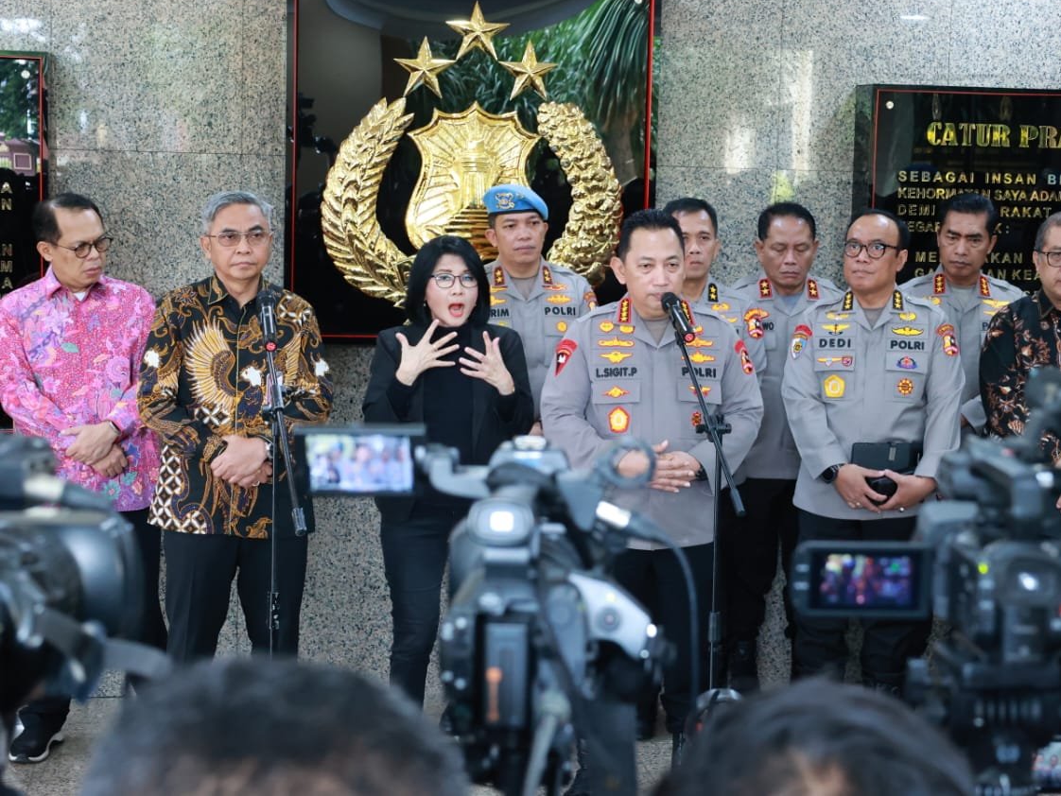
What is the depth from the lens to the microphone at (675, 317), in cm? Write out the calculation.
Edge pixels: (666, 292), (690, 341)
True size parallel to the image plane ≈ 14.3 cm
Size in pixels = √((690 − 666)² + (341 − 292)²) = 55 px
Focal length ≈ 1370 px
Depth = focal length × true size ÷ size in pixels = 1370 × 14.3 ÷ 55 = 356.2 cm
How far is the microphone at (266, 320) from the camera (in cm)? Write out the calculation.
Edge pixels: (263, 289), (272, 351)
True size parallel to the image plane ≈ 16.6 cm
Size in pixels = √((272 − 263)² + (351 − 289)²) = 63 px
Depth = focal length × true size ÷ size in pixels = 1370 × 16.6 ÷ 63 = 361.0 cm
